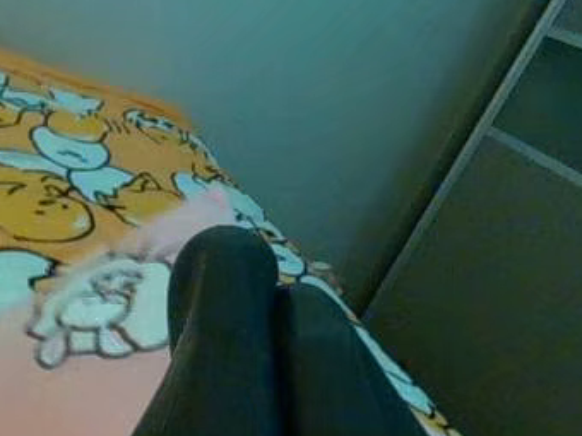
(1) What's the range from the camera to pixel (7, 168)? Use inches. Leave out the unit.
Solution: 30.4
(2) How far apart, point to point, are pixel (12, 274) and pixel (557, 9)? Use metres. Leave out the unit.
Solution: 1.325
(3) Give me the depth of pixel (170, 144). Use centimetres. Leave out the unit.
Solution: 110.9
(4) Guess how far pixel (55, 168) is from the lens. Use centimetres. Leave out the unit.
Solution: 83.1
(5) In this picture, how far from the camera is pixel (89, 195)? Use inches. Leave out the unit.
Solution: 31.9
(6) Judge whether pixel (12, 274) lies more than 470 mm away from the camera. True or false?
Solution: True
